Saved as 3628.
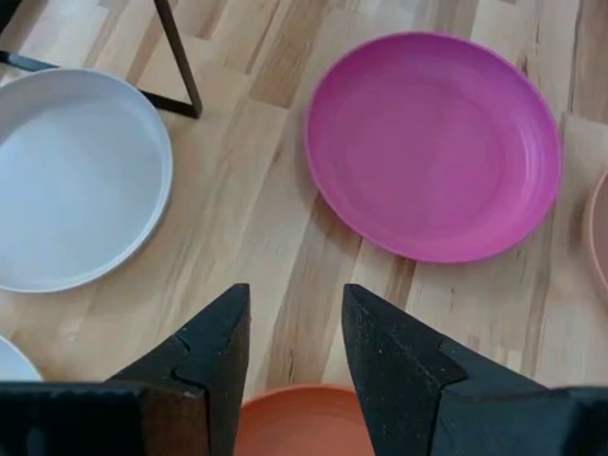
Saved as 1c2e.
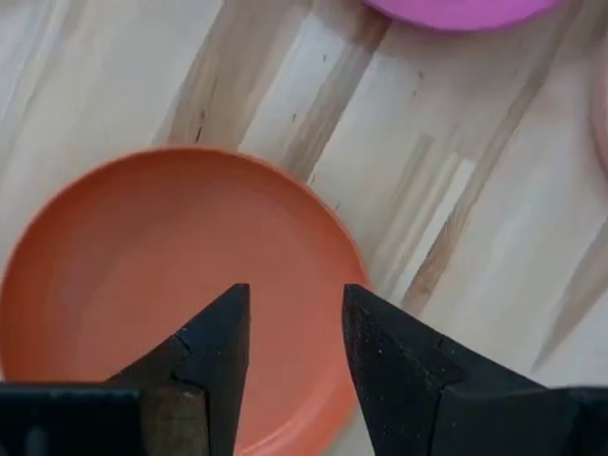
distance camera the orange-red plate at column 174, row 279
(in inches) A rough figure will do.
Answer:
9
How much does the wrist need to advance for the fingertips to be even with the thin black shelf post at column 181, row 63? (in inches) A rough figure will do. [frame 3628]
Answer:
8
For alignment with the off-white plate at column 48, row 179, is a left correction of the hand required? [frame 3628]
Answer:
yes
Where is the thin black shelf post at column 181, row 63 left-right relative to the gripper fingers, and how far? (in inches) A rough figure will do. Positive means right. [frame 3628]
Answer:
-3
